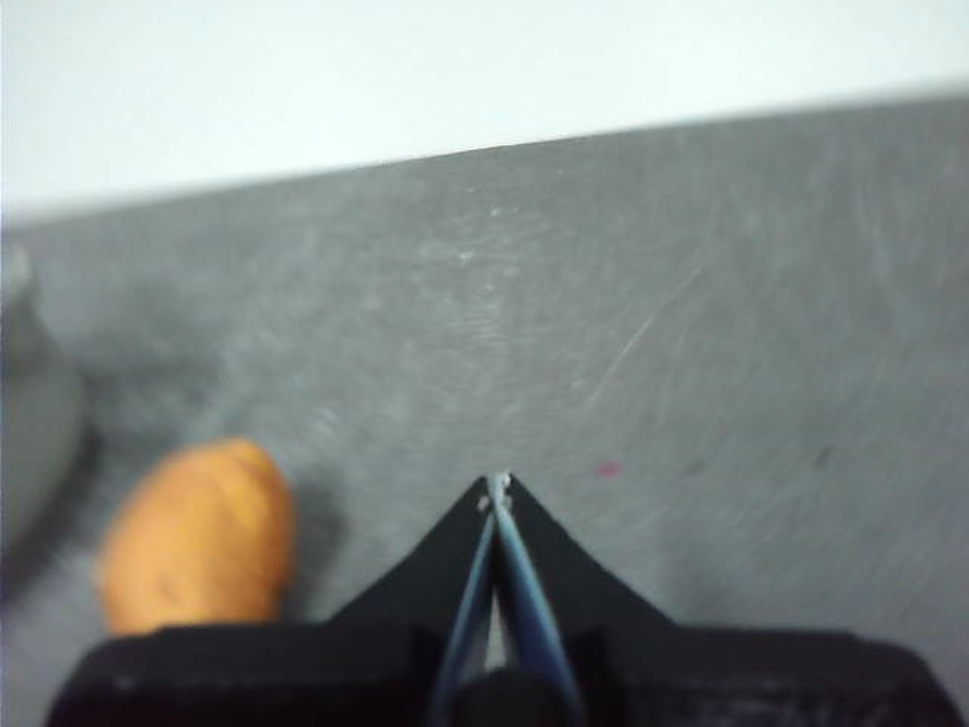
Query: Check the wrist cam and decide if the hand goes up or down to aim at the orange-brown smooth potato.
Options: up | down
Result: down
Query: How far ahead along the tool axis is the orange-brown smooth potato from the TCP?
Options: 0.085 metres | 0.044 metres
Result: 0.085 metres
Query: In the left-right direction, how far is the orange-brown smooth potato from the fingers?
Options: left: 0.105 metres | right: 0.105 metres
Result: left: 0.105 metres
